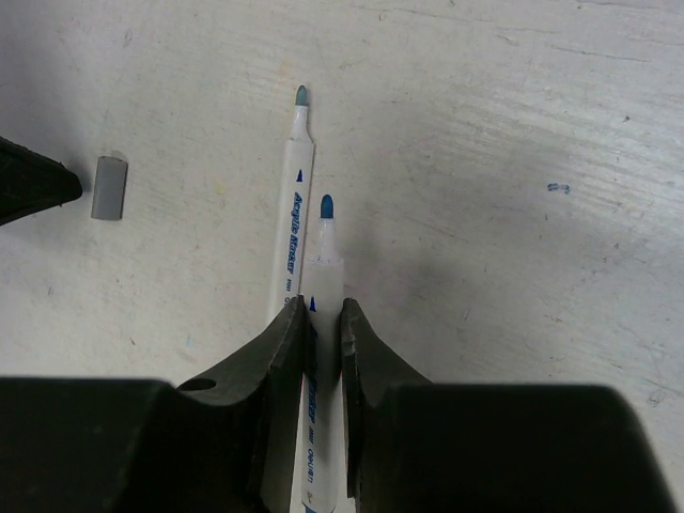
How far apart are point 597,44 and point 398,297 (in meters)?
0.11

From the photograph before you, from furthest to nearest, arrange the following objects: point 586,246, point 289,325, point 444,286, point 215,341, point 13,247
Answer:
point 13,247 > point 215,341 > point 444,286 > point 586,246 > point 289,325

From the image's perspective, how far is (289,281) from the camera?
0.571 feet

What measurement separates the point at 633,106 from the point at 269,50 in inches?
5.13

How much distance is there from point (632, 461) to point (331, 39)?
6.39 inches

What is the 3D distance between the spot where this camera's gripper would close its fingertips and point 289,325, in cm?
3.5

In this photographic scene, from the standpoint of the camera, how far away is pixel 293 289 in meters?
0.18

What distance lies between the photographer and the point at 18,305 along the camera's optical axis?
260mm

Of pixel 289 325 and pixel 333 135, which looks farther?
pixel 333 135

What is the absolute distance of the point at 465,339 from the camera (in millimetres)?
159

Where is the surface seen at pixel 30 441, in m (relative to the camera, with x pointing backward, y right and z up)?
(-0.032, -0.024, -0.014)

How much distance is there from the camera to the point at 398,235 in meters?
0.16

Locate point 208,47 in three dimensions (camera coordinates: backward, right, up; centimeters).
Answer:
(-17.7, -5.7, 9.2)

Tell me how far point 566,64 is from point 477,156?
1.50 inches

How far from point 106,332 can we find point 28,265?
2.73 inches

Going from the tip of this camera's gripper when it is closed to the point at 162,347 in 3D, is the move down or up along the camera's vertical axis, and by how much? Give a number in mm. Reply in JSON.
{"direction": "down", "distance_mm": 28}

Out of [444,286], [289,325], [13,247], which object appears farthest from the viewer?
[13,247]

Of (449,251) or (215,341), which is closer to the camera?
(449,251)

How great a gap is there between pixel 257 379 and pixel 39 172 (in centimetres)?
18.1

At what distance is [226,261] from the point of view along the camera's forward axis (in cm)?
19.4

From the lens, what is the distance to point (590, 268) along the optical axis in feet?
0.46

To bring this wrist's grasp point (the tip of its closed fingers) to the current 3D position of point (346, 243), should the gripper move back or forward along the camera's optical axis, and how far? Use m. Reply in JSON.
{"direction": "forward", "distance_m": 0.020}

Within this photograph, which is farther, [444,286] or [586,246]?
[444,286]

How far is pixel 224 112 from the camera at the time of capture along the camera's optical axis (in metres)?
0.18

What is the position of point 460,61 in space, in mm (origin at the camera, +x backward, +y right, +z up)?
(-142, 40, 69)

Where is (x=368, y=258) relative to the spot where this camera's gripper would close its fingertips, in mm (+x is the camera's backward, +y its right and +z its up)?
(-18, 17, 18)

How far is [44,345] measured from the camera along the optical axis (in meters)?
0.26
